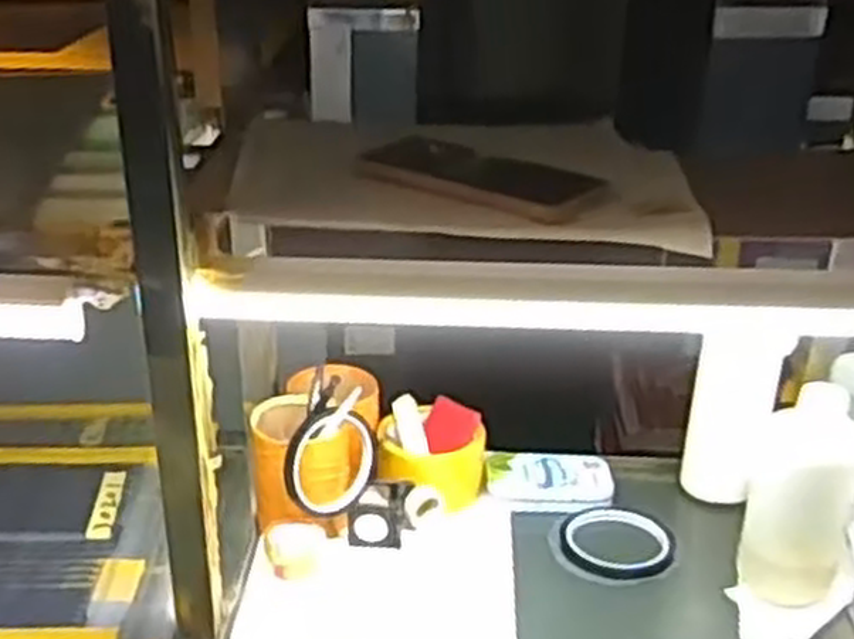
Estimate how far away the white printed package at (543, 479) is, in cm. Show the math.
Endpoints: (487, 482), (614, 485)
Real span ≈ 11.5 cm
Apparent span = √((614 - 487)² + (485 - 482)²) = 127 px
Focal length ≈ 1090 px
Distance from the camera = focal length × real span / apparent span = 1090 × 11.5 / 127 = 98.7 cm
